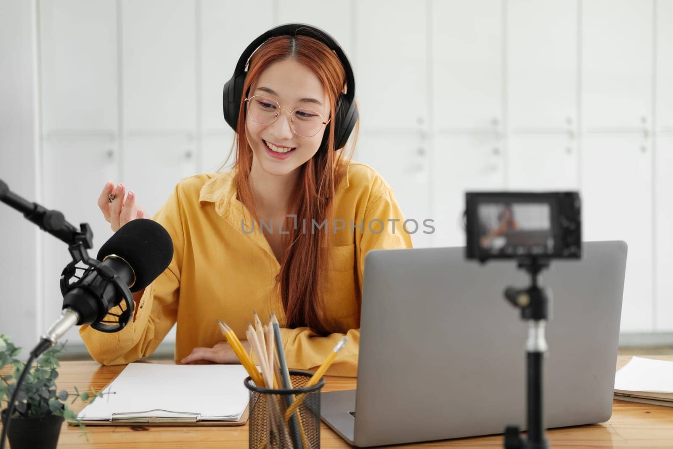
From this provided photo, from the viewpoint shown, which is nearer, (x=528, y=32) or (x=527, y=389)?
(x=527, y=389)

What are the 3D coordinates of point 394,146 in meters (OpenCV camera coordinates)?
(0.29, -0.39, 3.07)

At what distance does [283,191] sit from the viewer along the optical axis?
148 centimetres

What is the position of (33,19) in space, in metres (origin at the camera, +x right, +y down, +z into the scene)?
(-1.40, -0.94, 2.86)

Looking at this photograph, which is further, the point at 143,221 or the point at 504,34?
the point at 504,34

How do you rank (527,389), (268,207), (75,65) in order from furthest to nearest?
(75,65) > (268,207) > (527,389)

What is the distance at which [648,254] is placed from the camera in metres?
3.19

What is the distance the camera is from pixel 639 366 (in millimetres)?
1098

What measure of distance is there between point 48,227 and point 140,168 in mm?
2566

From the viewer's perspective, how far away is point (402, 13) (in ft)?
9.84

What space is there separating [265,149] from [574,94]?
7.37ft

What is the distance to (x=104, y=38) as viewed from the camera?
291 cm

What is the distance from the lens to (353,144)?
56.3 inches

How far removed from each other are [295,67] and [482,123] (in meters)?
1.96

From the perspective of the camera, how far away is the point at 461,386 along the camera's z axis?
2.42ft

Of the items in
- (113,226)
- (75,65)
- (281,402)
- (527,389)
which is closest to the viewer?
(527,389)

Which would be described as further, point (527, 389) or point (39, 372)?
point (39, 372)

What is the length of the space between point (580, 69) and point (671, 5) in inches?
21.9

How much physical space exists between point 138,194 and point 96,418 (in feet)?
7.41

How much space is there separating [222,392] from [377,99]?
90.1 inches

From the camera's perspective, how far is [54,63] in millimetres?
2904

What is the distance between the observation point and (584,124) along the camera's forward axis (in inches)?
123

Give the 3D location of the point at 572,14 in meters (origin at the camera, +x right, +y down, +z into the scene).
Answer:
(1.16, -1.03, 3.05)
